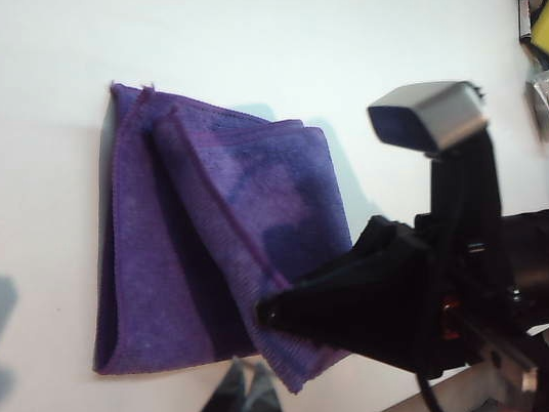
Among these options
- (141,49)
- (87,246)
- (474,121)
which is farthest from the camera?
(141,49)

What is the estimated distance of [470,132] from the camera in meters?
0.20

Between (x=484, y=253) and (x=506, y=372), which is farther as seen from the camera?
(x=484, y=253)

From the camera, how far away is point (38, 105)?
0.726ft

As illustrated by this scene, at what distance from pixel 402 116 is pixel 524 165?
57.3 centimetres

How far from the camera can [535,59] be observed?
0.77 metres

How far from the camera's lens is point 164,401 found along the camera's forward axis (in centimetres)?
25.2

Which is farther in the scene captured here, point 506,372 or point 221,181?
point 221,181

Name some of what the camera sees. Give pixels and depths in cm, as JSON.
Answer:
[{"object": "cloth", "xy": [193, 256], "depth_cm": 26.0}]

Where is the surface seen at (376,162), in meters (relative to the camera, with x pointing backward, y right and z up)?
(-0.414, 0.092, 0.039)

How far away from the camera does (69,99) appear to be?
231 mm

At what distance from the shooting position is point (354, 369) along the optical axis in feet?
1.20

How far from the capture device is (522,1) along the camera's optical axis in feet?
2.46

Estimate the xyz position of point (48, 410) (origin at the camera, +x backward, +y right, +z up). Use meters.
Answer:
(-0.213, -0.100, -0.091)

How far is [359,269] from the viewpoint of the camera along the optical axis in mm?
229

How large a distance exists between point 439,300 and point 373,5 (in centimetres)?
33.0

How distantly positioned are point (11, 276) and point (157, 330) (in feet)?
0.23

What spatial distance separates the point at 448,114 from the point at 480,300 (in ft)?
0.27
